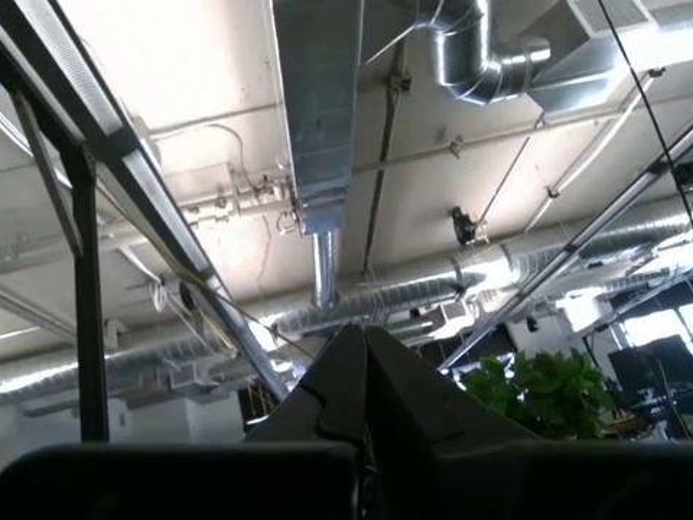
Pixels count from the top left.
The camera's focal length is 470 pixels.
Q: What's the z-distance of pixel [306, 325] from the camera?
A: 4.24 m
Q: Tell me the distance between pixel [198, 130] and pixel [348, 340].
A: 2.63 m
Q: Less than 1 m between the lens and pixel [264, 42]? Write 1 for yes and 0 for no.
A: 0
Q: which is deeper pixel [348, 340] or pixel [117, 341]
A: pixel [117, 341]
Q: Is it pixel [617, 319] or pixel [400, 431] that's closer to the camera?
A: pixel [400, 431]
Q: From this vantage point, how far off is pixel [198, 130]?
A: 2.50 m
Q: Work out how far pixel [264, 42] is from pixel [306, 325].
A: 2.63 m
